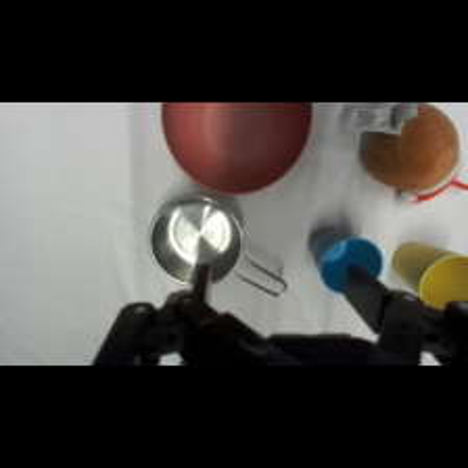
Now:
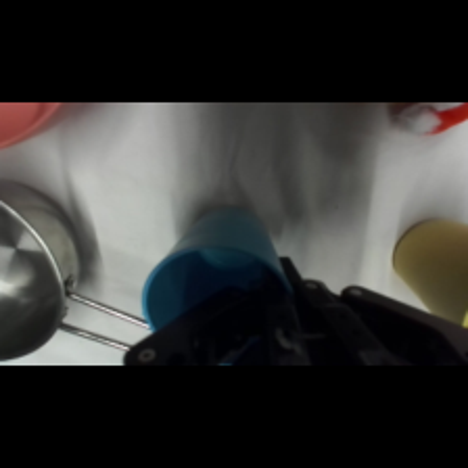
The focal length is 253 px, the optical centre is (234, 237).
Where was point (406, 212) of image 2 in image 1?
[400, 237]
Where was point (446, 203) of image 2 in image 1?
[420, 235]
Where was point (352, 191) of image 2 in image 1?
[375, 223]
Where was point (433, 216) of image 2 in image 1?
[413, 240]
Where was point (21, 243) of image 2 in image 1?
[204, 231]
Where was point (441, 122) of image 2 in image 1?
[417, 199]
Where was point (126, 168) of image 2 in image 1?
[268, 201]
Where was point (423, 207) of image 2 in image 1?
[408, 235]
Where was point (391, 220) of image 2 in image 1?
[393, 240]
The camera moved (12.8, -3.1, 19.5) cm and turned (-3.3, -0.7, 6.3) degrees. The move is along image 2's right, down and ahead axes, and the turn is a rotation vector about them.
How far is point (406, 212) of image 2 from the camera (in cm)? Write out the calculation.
Same point in image 1: (400, 237)
Lens distortion: small
With the camera's turn undone = (400, 237) rotated by (3.3, 0.7, -6.3) degrees = (403, 204)
Shift in y = 204 - 212 = -8 px, too small to triangulate
Depth: about 19.8 cm
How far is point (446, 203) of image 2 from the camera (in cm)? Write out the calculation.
Same point in image 1: (420, 235)
Lens distortion: small
With the camera's turn undone = (420, 235) rotated by (3.3, 0.7, -6.3) degrees = (423, 199)
Shift in x = 423 - 446 = -23 px
Pixels from centre = 423 - 234 = 189 px
Depth = (focal length * move right - pixels from centre * move ahead) / shift = (253 * 12.8 - 189 * 19.5) / (-23) = (3238.4 - 3685.5) / (-23) = -447.1 / (-23) = 19.4 cm
